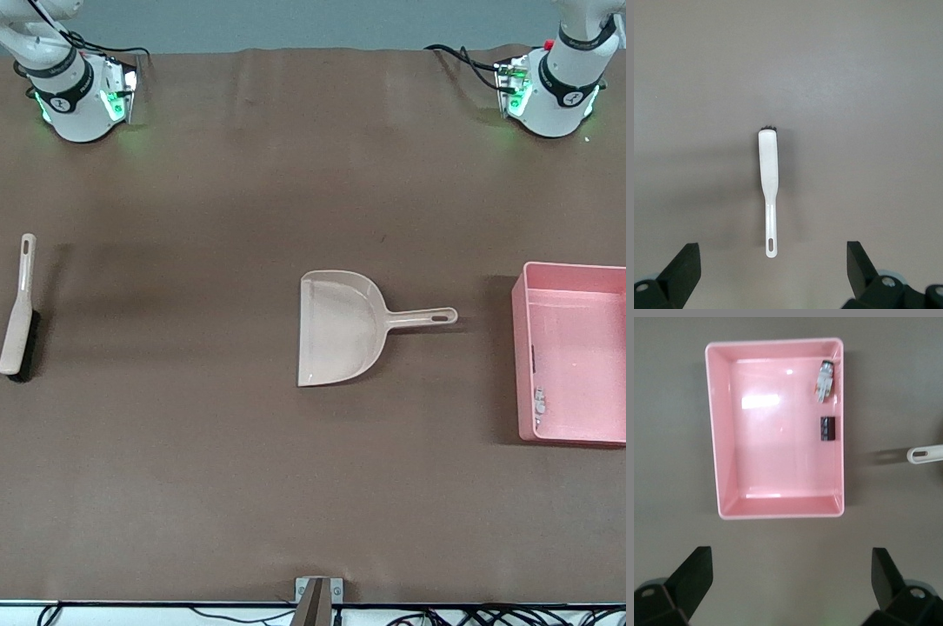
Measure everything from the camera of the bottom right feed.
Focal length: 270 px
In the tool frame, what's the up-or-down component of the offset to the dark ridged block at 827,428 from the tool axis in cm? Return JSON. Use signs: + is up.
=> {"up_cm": 9.5}
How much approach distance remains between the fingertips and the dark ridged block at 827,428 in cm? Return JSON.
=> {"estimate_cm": 41.1}
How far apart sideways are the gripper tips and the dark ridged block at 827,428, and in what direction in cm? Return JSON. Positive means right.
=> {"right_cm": 4.8}
